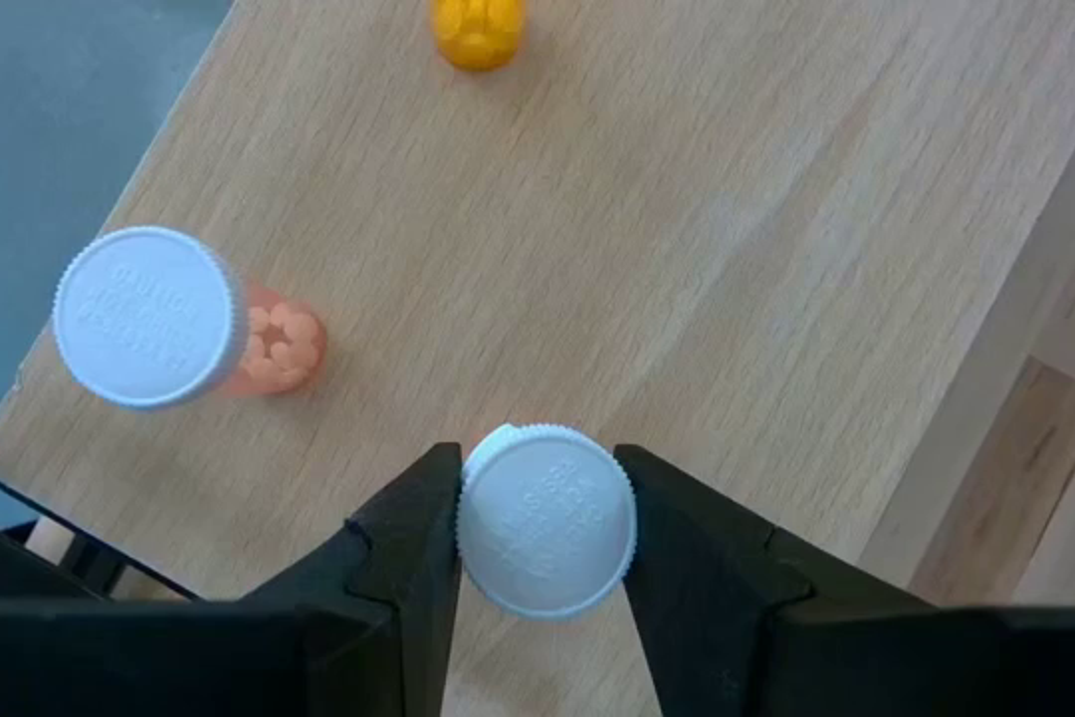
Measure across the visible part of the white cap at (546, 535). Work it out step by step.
Actual size ~ 2.6 cm
Edge pixels: (546, 425), (546, 618)
Size in the image = 618 - 425 = 193 px
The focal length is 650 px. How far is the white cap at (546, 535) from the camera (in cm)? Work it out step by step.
Depth = focal length * actual size / size in the image = 650 * 2.6 / 193 = 8.8 cm
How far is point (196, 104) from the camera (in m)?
0.151
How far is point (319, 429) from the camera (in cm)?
14.8
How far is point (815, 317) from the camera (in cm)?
14.8
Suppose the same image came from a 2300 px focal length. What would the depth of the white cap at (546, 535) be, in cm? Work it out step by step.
Depth = focal length * actual size / size in the image = 2300 * 2.6 / 193 = 31.0 cm
